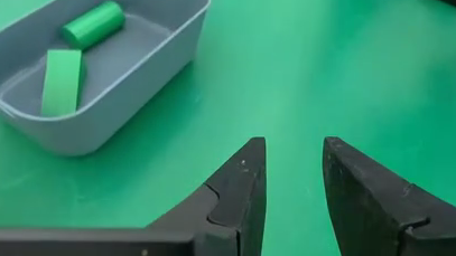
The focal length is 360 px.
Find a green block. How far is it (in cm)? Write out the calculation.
Pixel: (65, 75)
Edges: (44, 81), (80, 85)
Size in pixels = √((80 − 44)² + (85 − 81)²) = 36 px
Real size ≈ 3.3 cm
Depth = focal length × real size / size in pixels = 360 × 3.3 / 36 = 33.0 cm
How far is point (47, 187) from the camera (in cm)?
29.9
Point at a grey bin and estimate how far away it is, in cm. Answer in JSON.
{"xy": [155, 9], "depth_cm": 41.2}
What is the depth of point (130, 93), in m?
0.299
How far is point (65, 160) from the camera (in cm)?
31.5
